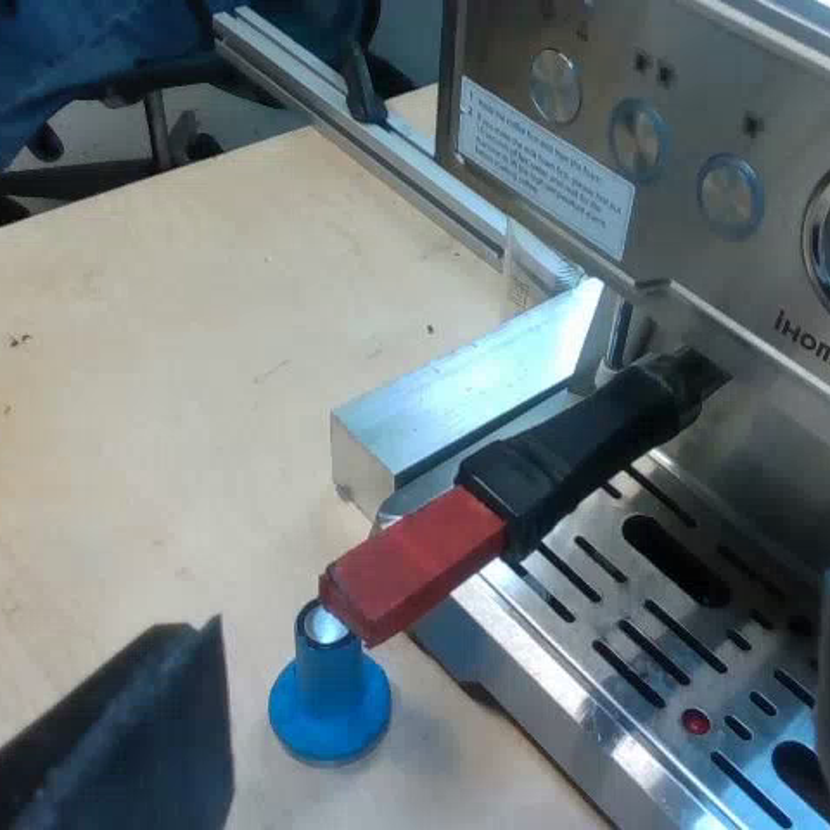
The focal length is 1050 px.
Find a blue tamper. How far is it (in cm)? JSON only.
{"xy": [331, 689], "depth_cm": 41.8}
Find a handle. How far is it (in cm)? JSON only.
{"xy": [590, 441], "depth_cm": 30.9}
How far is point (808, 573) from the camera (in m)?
0.461
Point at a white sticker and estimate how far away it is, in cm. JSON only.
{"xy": [547, 165], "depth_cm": 30.3}
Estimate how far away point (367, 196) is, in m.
0.721
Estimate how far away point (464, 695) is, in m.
0.468
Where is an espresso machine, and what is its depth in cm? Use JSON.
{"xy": [763, 294], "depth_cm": 26.6}
